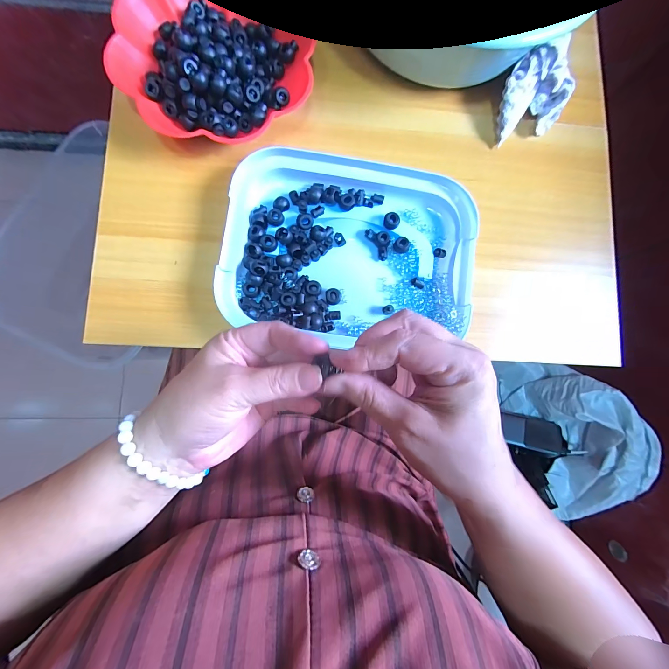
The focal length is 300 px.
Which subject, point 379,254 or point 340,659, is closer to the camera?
point 340,659

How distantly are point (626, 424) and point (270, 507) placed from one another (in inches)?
23.33

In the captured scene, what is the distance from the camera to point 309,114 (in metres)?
0.368

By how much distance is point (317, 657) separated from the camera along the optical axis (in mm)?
148

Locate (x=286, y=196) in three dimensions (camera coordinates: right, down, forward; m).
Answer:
(-0.055, -0.156, 0.341)

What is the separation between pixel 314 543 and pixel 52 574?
6.50 inches

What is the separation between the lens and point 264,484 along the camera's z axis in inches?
10.76

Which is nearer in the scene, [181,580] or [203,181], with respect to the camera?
[181,580]

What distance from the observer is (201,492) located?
0.877ft

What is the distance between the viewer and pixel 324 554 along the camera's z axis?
20.4 cm

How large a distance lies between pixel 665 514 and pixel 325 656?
89.1cm

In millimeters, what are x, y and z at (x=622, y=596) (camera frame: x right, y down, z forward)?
(217, 198, 228)

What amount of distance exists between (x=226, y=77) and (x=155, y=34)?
11.9 centimetres

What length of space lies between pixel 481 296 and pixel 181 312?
1.513 ft

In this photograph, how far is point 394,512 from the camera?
0.280 metres

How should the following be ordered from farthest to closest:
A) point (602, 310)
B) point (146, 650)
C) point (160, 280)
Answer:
point (602, 310) → point (160, 280) → point (146, 650)

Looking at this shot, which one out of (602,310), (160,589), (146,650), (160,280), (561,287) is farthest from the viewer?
(561,287)

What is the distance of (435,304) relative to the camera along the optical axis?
331 millimetres

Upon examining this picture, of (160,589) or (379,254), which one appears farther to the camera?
(379,254)

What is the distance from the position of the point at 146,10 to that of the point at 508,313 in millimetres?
609

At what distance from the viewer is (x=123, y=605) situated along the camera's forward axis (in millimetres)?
157

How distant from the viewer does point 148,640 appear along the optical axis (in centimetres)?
14.4

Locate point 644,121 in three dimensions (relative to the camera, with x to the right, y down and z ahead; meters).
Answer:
(0.795, -0.546, 0.774)
